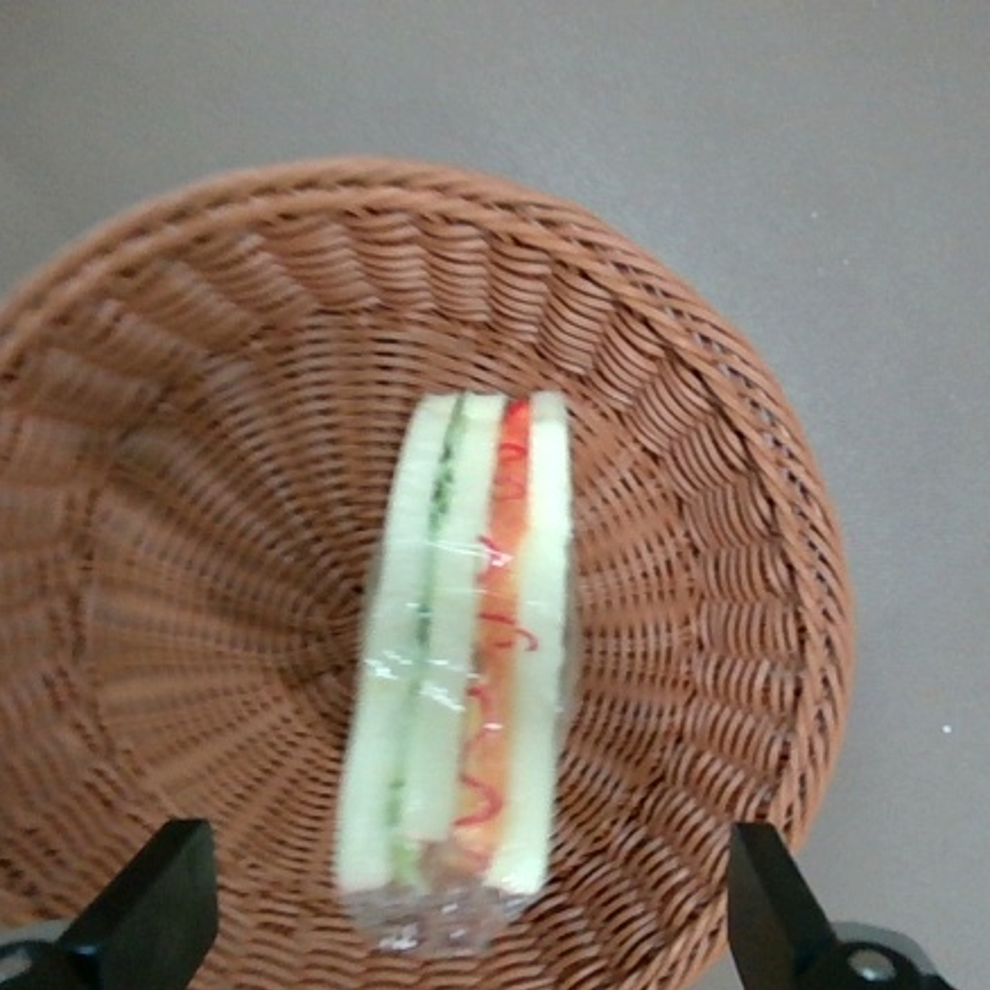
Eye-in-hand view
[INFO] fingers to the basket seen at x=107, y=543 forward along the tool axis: 14.3 centimetres
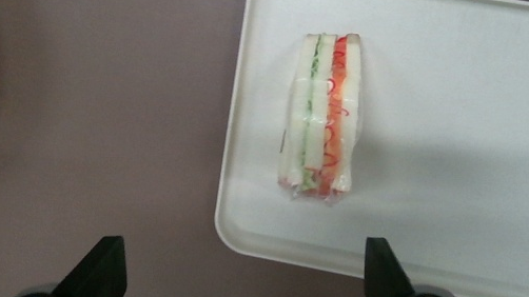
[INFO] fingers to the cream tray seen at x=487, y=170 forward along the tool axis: 19.4 centimetres
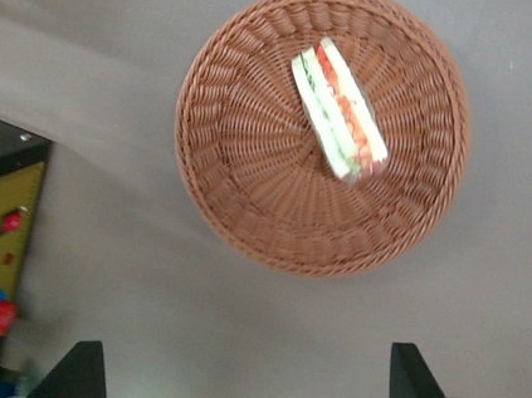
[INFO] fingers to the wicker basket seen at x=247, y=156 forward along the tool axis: 38.6 centimetres
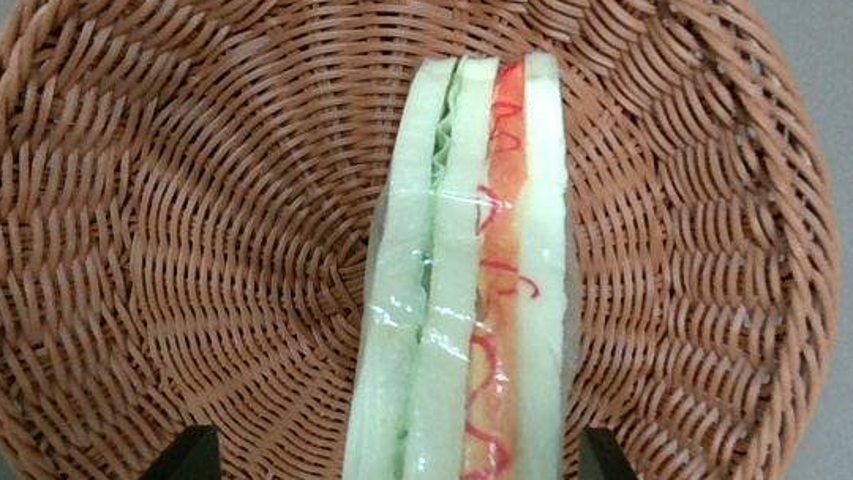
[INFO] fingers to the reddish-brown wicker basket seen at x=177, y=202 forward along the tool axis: 8.7 centimetres
